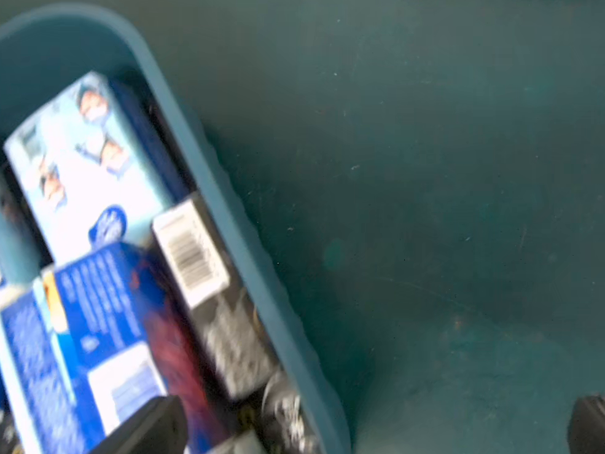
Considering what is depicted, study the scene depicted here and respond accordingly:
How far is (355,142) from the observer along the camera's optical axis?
214 millimetres

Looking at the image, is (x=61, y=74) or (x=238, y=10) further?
(x=238, y=10)

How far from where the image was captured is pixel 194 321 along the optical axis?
6.76 inches

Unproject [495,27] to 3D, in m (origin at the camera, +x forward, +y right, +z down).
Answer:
(0.207, 0.106, -0.102)

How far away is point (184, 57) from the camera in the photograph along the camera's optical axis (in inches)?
9.81

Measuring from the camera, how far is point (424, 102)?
209mm

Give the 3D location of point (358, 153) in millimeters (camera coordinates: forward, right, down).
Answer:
(213, 30, -36)

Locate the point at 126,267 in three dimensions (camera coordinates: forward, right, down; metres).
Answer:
(0.172, -0.066, 0.014)

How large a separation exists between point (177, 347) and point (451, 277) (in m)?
0.12

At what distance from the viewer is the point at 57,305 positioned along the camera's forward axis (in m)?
0.17

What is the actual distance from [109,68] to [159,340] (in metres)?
0.12

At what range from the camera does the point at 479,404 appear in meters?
0.18

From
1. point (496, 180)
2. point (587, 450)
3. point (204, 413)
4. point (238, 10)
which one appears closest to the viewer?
point (587, 450)

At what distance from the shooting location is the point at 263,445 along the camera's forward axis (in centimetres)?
17.0

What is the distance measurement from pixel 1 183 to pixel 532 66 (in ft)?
0.88

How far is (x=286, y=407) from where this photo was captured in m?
0.16

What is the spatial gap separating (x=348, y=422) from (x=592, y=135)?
0.572 ft

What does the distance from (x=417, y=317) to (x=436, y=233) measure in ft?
0.13

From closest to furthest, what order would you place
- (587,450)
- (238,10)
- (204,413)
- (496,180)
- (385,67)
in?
(587,450) < (204,413) < (496,180) < (385,67) < (238,10)

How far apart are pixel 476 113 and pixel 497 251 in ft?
0.22

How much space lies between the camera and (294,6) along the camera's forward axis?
23.8cm

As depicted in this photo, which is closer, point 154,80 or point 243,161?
point 154,80

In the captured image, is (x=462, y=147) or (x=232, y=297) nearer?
(x=232, y=297)
